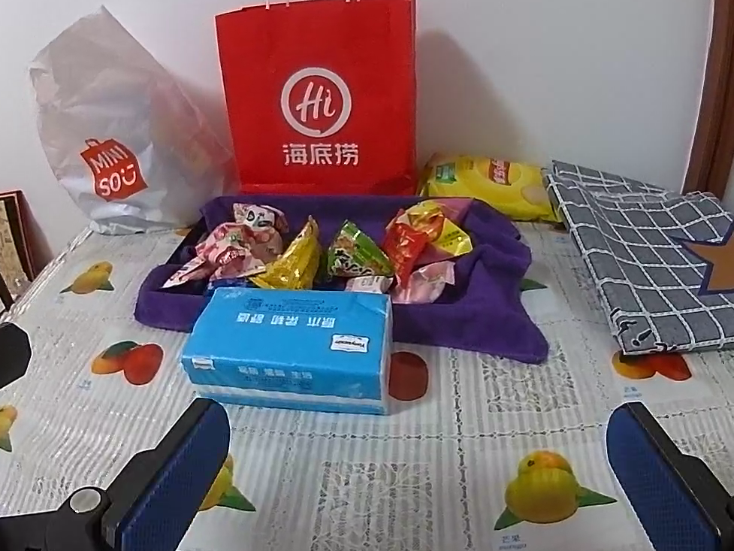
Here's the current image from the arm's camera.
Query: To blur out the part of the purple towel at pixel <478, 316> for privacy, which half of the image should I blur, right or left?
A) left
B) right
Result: B
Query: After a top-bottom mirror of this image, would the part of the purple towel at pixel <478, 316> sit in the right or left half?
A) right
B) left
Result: A
